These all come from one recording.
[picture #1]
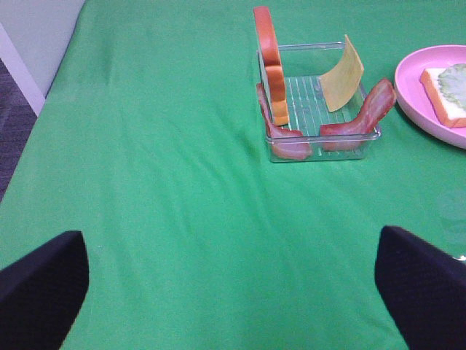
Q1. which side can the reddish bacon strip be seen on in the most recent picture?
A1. Right

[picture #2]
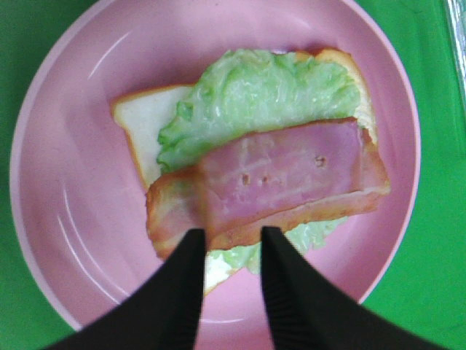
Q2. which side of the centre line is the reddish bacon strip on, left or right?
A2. Right

